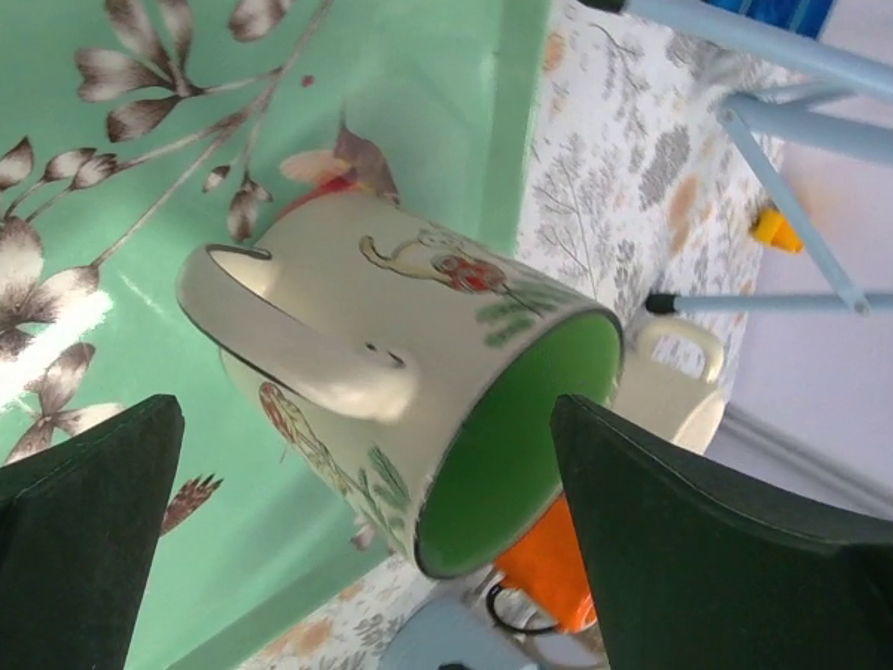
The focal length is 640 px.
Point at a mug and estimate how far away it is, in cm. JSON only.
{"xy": [410, 346], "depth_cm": 17.6}
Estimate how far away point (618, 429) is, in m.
0.114
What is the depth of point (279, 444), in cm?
29.3
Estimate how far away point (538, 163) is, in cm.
33.8
